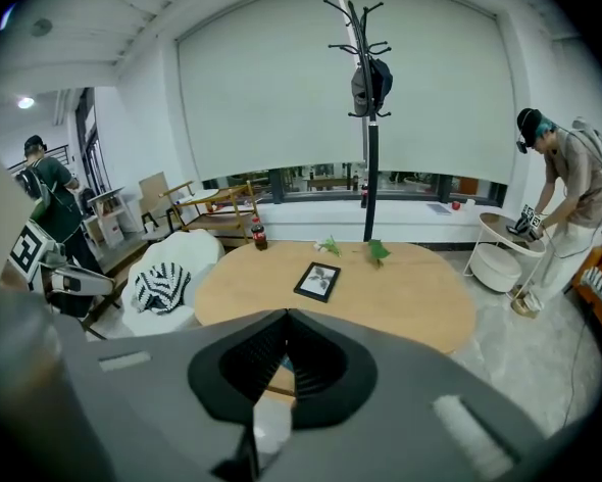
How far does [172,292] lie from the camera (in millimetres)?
643

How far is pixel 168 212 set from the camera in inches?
40.79

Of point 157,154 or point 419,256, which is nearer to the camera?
point 419,256

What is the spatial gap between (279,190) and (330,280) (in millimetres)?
1132

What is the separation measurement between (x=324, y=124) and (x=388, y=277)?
113.1 centimetres

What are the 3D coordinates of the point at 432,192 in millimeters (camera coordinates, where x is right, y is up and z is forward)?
(1263, 440, 1201)

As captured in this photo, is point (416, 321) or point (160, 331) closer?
point (416, 321)

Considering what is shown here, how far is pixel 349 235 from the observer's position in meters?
1.268

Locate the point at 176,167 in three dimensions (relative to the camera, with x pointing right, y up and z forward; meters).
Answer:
(-1.248, 0.720, 1.172)

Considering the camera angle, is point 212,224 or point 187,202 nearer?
point 187,202

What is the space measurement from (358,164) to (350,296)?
1.204m

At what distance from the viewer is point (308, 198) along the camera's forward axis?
4.769 ft

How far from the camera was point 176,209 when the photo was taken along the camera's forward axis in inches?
40.18

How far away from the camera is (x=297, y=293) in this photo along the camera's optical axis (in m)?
0.470

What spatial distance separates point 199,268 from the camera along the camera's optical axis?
85.0 cm

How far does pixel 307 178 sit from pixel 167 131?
1471mm

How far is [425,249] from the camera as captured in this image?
1.883ft

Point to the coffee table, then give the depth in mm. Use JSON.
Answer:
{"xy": [375, 286], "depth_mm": 461}
